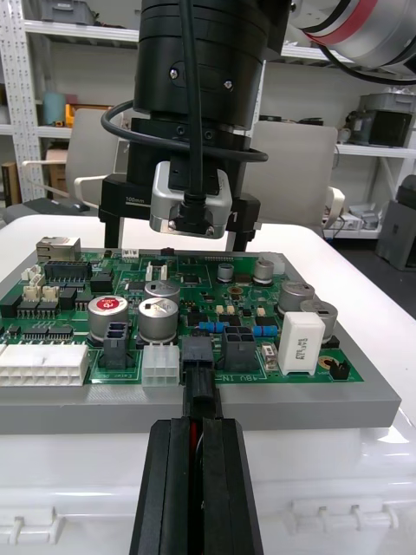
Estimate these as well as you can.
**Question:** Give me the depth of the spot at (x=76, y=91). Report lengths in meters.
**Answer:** ~2.422 meters

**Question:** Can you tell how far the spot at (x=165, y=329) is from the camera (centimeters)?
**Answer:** ~14.6 centimeters

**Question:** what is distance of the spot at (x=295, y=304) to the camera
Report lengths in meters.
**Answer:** ~0.166 meters

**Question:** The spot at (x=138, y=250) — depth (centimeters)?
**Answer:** ~25.1 centimeters

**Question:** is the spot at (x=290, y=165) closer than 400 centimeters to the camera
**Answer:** yes

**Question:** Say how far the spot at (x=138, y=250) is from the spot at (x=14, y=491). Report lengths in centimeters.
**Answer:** ~15.9 centimeters

